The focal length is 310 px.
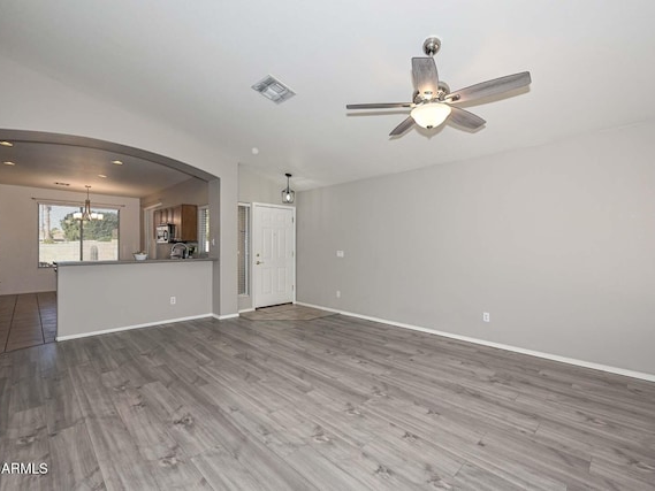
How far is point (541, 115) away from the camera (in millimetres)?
3197

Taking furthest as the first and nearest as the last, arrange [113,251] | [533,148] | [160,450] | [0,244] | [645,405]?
[113,251] → [0,244] → [533,148] → [645,405] → [160,450]

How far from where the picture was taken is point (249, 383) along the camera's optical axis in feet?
9.97

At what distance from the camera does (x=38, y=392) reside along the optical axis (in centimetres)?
284

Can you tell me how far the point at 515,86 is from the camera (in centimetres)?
205

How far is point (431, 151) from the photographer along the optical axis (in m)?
4.30

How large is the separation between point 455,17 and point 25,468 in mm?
4055

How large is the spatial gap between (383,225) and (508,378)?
2.95m

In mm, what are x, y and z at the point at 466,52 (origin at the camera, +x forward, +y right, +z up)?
(2496, 1130, 1565)

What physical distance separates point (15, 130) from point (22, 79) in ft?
2.01

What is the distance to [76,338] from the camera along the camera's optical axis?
14.5 feet

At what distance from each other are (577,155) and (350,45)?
2.83 metres

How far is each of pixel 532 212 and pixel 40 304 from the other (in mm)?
9411

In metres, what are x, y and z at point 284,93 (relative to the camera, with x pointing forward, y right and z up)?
(3.47, -0.47, 1.69)

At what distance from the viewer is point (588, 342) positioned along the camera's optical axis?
3.40 meters

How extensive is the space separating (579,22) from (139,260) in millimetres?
5918

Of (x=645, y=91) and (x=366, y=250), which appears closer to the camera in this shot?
(x=645, y=91)

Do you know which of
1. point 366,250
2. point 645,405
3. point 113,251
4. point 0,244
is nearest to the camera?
point 645,405

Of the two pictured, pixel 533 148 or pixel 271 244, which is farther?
pixel 271 244

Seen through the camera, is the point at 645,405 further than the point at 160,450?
Yes

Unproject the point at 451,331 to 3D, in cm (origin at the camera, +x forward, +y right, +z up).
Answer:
(451, 182, -126)

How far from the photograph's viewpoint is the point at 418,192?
489 cm

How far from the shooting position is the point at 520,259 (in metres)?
3.86
